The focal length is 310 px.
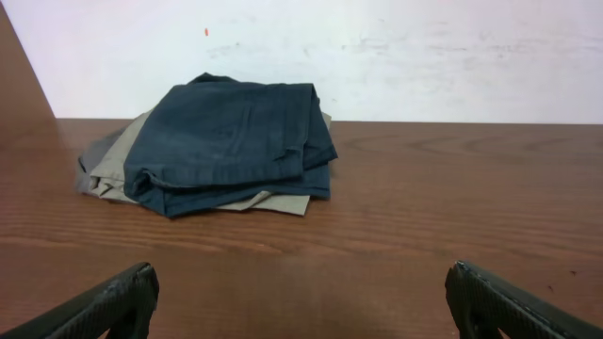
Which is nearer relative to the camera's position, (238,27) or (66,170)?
(66,170)

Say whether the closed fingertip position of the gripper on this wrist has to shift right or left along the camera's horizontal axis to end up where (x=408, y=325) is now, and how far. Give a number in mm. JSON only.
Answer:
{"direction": "right", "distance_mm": 89}

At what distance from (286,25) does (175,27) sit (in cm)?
20.1

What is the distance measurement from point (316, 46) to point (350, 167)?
0.237 m

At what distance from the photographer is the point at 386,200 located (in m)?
0.399

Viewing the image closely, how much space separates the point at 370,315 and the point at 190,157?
0.838 feet

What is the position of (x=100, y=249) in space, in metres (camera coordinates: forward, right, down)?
(0.331, -0.222, 0.087)

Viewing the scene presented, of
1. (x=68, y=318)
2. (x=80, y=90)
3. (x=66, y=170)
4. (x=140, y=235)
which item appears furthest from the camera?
(x=80, y=90)

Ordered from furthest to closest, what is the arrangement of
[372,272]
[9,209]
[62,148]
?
[62,148]
[9,209]
[372,272]

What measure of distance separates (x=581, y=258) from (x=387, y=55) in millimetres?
405

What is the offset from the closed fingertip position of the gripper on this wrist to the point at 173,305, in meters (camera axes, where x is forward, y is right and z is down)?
(0.178, -0.116, 0.089)

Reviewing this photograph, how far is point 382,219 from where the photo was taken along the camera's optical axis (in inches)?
14.46

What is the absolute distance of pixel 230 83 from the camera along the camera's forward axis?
0.517m

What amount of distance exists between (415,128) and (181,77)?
0.462 m

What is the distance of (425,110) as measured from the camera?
60.1 cm

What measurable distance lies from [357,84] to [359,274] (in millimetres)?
389

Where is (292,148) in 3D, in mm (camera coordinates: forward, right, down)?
(369, -13, -25)

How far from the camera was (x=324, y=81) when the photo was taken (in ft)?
1.907

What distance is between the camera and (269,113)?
468 millimetres

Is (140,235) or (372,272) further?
(140,235)

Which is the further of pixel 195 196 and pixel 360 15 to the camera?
pixel 360 15

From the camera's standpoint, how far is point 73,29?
21.94 inches

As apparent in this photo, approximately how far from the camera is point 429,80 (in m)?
0.570

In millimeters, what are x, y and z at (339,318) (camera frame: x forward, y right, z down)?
(262, 31, 128)

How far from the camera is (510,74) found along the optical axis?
1.826ft

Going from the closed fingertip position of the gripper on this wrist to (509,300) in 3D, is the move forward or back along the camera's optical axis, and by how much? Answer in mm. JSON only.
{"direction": "back", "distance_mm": 25}

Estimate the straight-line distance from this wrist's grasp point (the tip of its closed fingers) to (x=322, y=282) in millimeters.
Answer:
213
